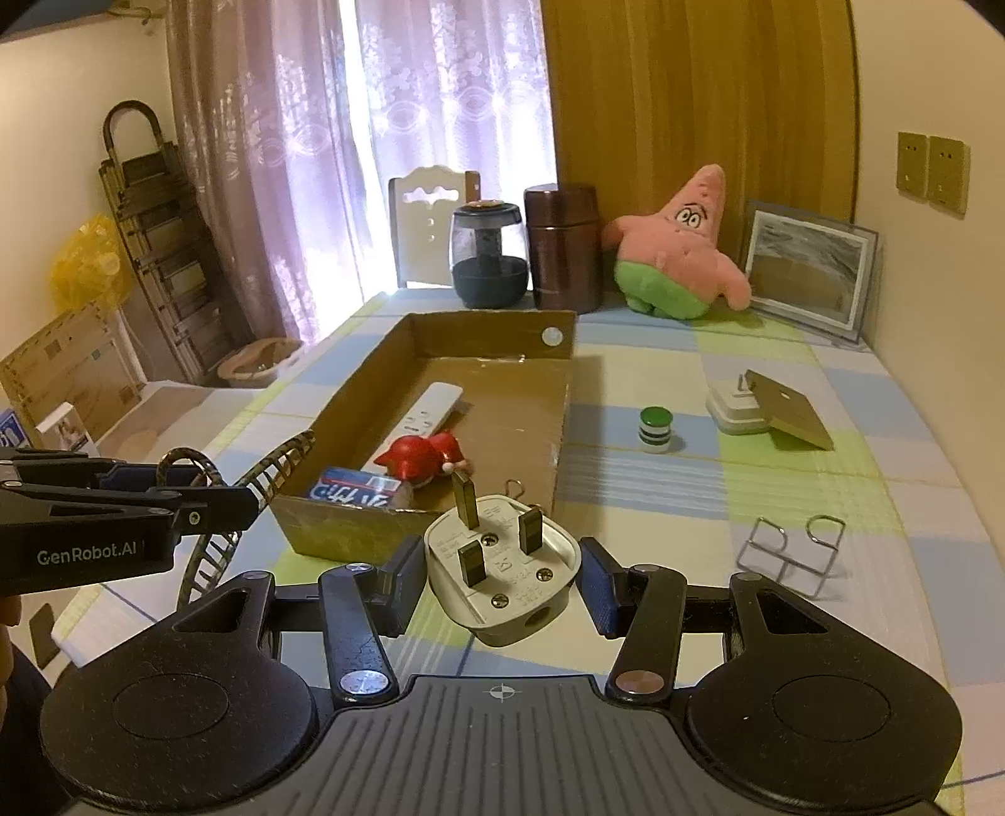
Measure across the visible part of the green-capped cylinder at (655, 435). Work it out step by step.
Real size: about 4.4 cm
Edge pixels: (654, 453), (657, 406)
Size in pixels = sqrt((657 - 654)^2 + (453 - 406)^2) = 47 px
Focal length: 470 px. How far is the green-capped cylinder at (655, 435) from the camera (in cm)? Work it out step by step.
Depth = focal length * real size / size in pixels = 470 * 4.4 / 47 = 44.0 cm
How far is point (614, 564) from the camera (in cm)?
10.9
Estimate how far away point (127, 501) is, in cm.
11.4
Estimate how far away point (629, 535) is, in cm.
34.2
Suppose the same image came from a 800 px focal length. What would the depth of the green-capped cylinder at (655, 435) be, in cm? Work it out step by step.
Depth = focal length * real size / size in pixels = 800 * 4.4 / 47 = 74.9 cm
